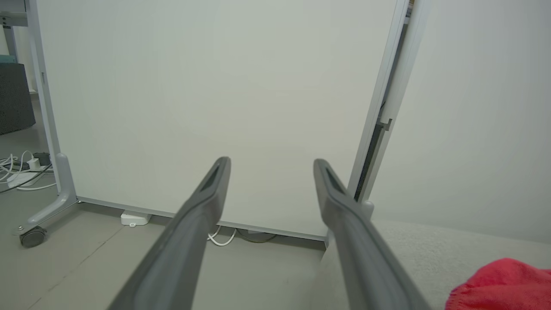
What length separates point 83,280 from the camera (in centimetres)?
54.9

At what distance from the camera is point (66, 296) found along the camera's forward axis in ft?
1.64

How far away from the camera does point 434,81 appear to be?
517 mm

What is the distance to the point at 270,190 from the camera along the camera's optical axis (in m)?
0.67

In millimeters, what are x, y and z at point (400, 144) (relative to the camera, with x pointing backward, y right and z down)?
(-583, 356, -26)

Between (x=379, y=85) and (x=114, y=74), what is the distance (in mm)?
727

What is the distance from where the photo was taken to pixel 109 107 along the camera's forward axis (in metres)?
0.62

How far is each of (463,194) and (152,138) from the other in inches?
37.77

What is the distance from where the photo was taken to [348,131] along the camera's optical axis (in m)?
0.59

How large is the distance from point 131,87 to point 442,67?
2.718ft

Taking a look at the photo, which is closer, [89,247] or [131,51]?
[131,51]

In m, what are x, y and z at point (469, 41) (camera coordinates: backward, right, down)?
(-0.477, 0.469, -0.270)

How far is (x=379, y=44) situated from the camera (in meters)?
0.51

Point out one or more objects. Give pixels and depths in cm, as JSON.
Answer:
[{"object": "wheeled white partition panel", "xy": [206, 108], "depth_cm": 59.7}, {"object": "grey seat", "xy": [430, 254], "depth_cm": 30.1}, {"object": "power strip", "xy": [134, 217], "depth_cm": 76.0}]

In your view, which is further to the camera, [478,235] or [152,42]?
[152,42]

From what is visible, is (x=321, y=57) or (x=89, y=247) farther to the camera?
(x=89, y=247)

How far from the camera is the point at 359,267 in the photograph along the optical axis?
2.38 inches

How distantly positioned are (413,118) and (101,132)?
919 mm
